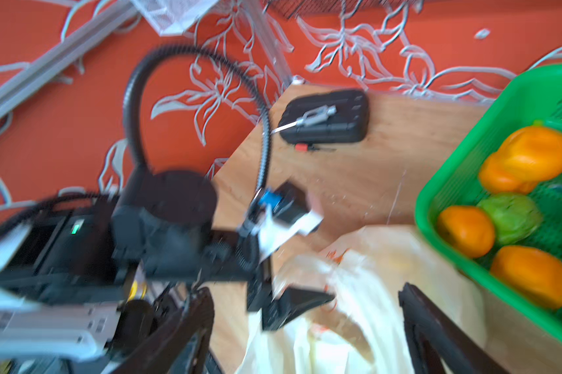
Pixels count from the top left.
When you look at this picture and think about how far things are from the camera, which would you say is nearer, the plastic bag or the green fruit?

the green fruit

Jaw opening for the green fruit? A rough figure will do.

60 mm

